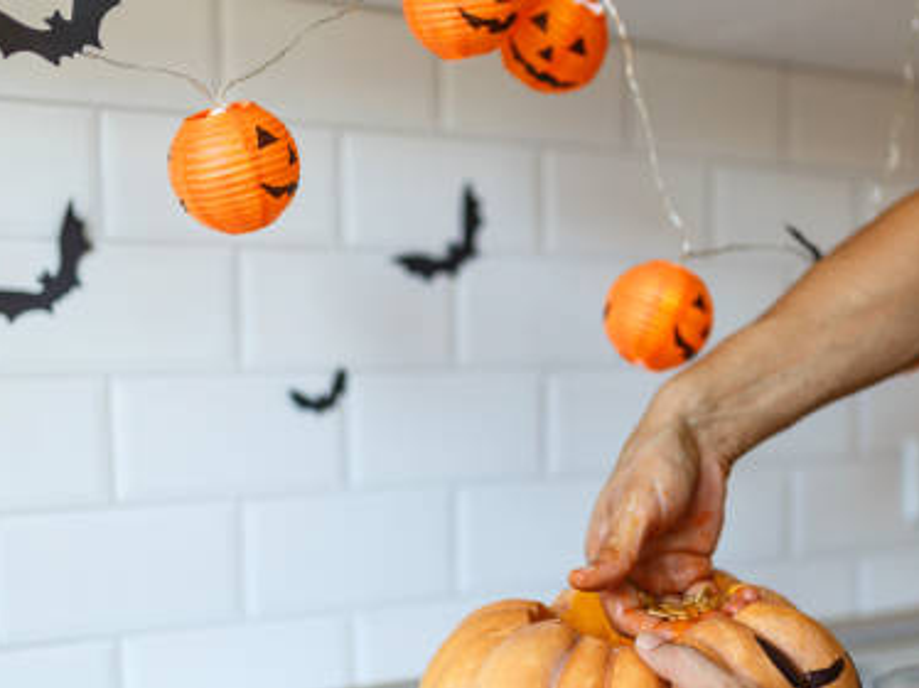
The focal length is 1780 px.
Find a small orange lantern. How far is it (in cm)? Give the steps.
Position in the image: (234, 168)
Opposite edges: (175, 133), (291, 202)
Span in pixels = √((291 - 175)² + (202 - 133)²) = 135 px
Actual span ≈ 7.5 cm
Depth = focal length · actual span / span in pixels = 1780 · 7.5 / 135 = 98.9 cm
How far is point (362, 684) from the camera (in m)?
1.397
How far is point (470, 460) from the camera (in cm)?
143.2
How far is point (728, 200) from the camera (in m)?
1.551
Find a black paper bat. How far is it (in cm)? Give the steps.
Position in the image: (47, 281)
Opposite edges: (3, 315), (87, 237)
Span in pixels = √((87 - 3)² + (315 - 237)²) = 115 px
Actual span ≈ 8.0 cm
Depth = focal length · actual span / span in pixels = 1780 · 8.0 / 115 = 123.8 cm
